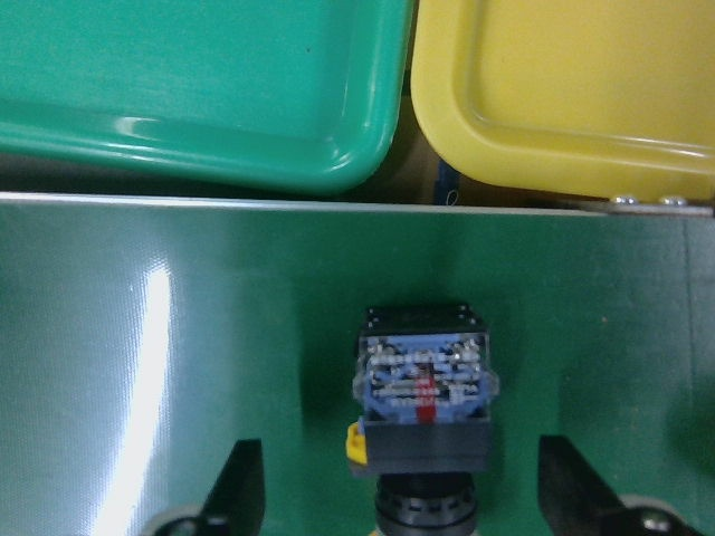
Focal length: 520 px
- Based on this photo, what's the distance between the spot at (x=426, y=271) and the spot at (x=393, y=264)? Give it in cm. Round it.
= 1
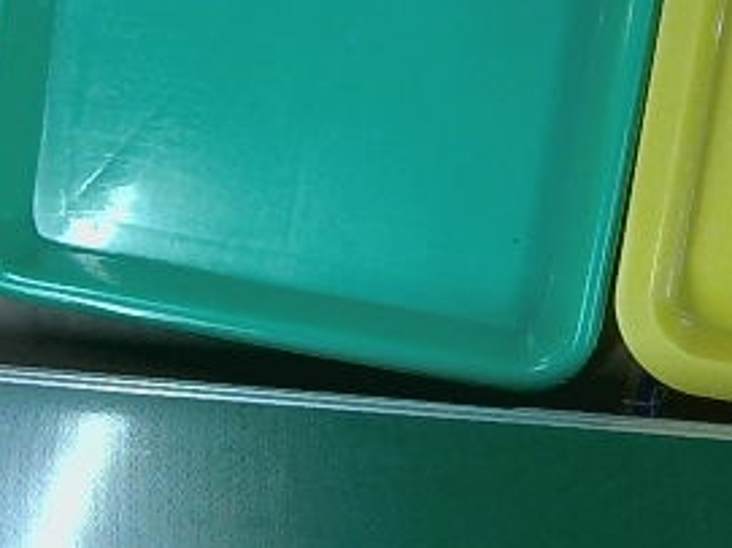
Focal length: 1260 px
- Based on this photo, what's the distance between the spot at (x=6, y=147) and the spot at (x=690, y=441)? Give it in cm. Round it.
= 28
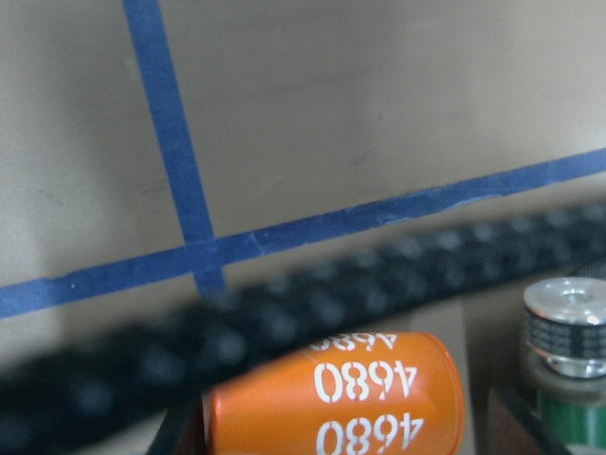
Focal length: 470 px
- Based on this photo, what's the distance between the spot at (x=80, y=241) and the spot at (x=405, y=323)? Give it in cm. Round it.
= 12
